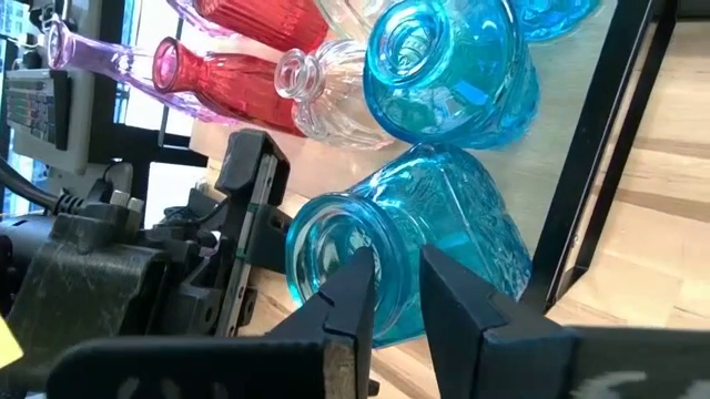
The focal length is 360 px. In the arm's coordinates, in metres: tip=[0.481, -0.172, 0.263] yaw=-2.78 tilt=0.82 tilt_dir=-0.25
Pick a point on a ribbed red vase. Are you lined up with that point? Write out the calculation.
Ribbed red vase: at (227, 79)
Where the gripper would land if it went straight down: (521, 245)
Gap right in the picture ≈ -0.169 m
Gap up in the picture ≈ 0.113 m
Picture right, in the arm's axes = (cos(yaw), sin(yaw)) = (cos(-2.78), sin(-2.78)) = (-0.935, -0.354)
Picture up, in the arm's axes = (-sin(yaw), cos(yaw)) = (0.354, -0.935)
Move = gap right · picture right + gap up · picture up = -0.169 · (-0.935, -0.354) + 0.113 · (0.354, -0.935) = (0.198, -0.046) m
Target = tip + move = (0.481, -0.172) + (0.198, -0.046) = (0.679, -0.218) m
Length of the move = √(0.198² + (-0.046)²) = 0.203 m
Lined up (within 0.02 m)? 0.203 ≥ 0.02, so no
